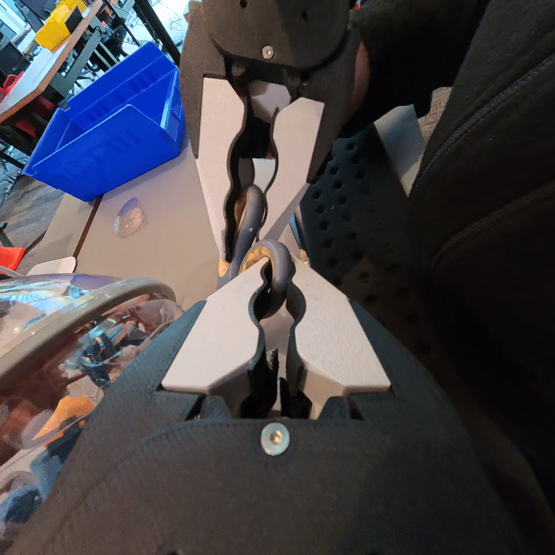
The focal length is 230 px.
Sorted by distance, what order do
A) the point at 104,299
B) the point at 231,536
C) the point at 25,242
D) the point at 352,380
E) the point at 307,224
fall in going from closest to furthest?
1. the point at 231,536
2. the point at 352,380
3. the point at 104,299
4. the point at 307,224
5. the point at 25,242

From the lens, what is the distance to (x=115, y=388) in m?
0.06

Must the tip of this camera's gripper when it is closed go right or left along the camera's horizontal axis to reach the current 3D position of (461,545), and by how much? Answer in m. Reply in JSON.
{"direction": "right", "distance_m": 0.029}

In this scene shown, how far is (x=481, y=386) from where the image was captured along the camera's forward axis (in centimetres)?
13.8

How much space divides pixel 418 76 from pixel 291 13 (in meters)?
0.16

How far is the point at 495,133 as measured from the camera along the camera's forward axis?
93mm

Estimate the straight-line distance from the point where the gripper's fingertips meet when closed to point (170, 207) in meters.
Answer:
0.31

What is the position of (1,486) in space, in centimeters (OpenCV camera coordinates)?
(-11.9, 9.0, 10.0)

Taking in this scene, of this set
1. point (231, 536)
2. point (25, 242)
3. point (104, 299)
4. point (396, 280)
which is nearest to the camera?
point (231, 536)

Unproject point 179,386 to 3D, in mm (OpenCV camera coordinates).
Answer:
(-27, 30, 63)

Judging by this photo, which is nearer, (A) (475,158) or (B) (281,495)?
(B) (281,495)

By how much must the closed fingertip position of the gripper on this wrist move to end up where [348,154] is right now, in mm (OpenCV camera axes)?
(77, -118, 101)

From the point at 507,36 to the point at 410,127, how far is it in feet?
0.61

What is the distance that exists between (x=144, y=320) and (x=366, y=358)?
0.13 meters

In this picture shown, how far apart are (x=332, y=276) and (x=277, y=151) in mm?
117

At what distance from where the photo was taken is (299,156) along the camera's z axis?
132 millimetres

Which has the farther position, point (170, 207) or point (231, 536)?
point (170, 207)

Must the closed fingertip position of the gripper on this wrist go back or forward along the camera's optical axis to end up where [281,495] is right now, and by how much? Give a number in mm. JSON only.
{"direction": "back", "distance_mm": 110}

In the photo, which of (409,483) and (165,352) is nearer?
(409,483)

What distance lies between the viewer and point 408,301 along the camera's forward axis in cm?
17.4

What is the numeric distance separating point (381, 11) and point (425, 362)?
25.9 cm

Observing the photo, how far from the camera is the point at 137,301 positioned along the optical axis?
0.15m

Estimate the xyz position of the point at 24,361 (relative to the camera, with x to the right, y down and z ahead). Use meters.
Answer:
(-0.113, 0.038, 0.104)

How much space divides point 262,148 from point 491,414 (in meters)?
0.21

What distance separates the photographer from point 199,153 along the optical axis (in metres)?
0.13

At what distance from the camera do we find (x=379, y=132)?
0.906 feet

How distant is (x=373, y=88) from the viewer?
0.20m
